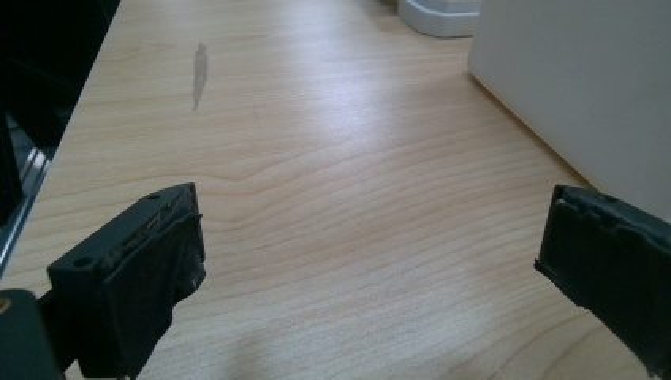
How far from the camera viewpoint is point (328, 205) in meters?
0.154

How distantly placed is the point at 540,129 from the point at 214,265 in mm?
180

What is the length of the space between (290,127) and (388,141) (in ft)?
0.181

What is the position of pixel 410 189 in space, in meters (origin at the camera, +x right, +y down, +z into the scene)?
(0.035, -0.001, 0.162)

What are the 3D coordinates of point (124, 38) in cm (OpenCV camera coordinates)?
(-16.5, -11.8, 26.6)

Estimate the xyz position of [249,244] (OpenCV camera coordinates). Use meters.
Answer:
(-0.035, 0.022, 0.138)

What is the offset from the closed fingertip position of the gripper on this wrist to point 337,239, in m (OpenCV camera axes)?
(-0.009, 0.013, 0.027)

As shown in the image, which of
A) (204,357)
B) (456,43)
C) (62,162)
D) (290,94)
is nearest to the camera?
(204,357)

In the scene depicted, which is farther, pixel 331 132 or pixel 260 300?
pixel 331 132

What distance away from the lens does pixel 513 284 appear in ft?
0.424

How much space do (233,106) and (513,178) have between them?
16.0 centimetres

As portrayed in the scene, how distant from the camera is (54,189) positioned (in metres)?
0.156

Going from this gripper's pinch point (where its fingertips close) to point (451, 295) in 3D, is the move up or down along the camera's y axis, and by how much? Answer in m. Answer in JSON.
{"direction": "down", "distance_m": 0.031}

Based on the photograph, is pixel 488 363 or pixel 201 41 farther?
pixel 201 41

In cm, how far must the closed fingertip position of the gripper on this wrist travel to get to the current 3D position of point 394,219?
4.0

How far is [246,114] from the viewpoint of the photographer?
0.655ft

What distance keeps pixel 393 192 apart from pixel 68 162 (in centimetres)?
16.0

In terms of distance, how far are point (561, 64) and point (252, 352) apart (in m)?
0.192

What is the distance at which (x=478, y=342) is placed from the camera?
0.114m

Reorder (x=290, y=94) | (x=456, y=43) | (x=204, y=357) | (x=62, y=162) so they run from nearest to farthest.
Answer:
(x=204, y=357) → (x=62, y=162) → (x=290, y=94) → (x=456, y=43)

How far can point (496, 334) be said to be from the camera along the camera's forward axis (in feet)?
0.380

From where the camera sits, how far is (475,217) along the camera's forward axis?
15.1 cm

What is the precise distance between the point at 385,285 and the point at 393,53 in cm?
19.5

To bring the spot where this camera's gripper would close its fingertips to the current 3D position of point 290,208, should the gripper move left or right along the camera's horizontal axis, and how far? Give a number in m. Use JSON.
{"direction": "left", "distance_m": 0.030}

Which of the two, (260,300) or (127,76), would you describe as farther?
(127,76)

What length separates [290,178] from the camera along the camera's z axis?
16.5cm

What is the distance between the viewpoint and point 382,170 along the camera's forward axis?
0.559ft
